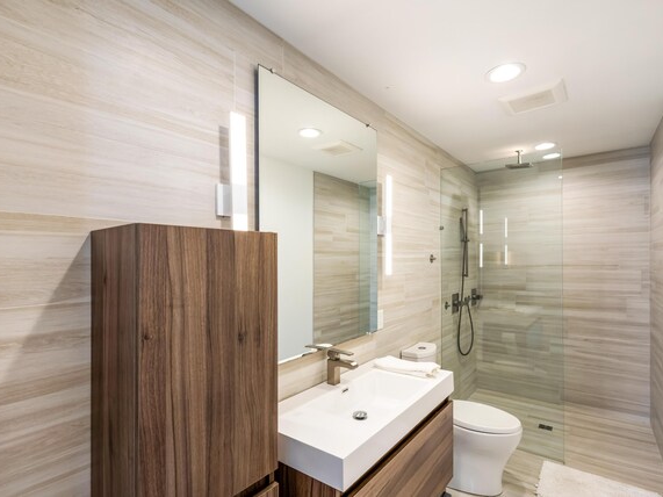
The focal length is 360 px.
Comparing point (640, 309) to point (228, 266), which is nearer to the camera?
point (228, 266)

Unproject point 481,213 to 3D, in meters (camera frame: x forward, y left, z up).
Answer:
(3.12, -1.33, 0.31)

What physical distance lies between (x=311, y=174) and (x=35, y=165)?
1.10m

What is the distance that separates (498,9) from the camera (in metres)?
1.41

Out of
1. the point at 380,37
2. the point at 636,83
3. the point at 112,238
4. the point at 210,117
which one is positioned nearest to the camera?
the point at 112,238

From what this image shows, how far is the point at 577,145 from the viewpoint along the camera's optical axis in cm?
315

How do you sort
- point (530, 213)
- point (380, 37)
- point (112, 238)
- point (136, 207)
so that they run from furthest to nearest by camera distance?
point (530, 213), point (380, 37), point (136, 207), point (112, 238)

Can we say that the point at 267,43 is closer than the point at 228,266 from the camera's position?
No

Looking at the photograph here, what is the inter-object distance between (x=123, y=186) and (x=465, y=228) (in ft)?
9.10

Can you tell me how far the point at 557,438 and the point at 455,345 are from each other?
0.98m

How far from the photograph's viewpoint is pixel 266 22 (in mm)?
1504

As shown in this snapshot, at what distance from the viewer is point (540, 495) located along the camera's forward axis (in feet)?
7.22

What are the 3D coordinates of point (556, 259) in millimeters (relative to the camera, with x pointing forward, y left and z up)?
(2820, -1812, -89)

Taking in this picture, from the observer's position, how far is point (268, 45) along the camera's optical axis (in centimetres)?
156

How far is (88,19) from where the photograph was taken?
103 centimetres

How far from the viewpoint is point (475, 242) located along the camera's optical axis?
316 cm

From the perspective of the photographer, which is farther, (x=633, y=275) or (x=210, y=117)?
(x=633, y=275)

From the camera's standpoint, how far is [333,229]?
1932 millimetres

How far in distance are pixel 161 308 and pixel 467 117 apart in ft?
7.70

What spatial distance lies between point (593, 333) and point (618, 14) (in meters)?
3.02

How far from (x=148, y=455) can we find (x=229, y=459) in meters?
0.24

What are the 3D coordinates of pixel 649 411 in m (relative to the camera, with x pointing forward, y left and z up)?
(3.15, -2.88, -1.47)

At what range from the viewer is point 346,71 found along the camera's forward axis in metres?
1.88
